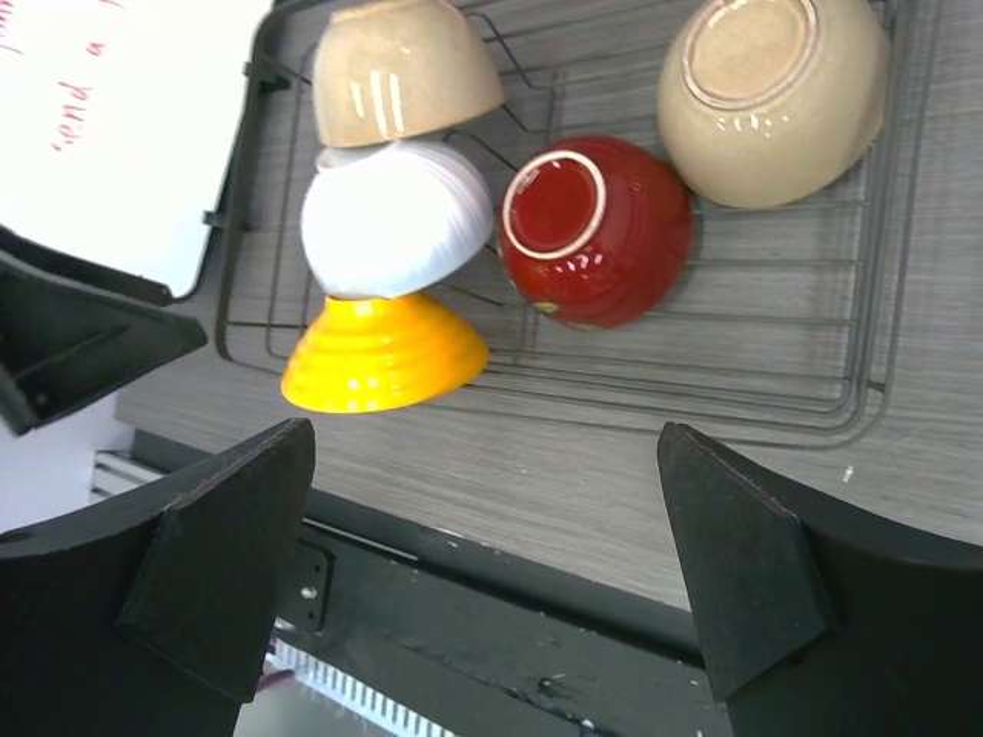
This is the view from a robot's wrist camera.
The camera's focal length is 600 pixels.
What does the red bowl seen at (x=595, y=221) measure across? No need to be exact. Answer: 11 cm
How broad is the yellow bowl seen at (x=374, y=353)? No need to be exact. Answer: 6 cm
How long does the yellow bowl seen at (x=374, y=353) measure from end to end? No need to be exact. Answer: 11 cm
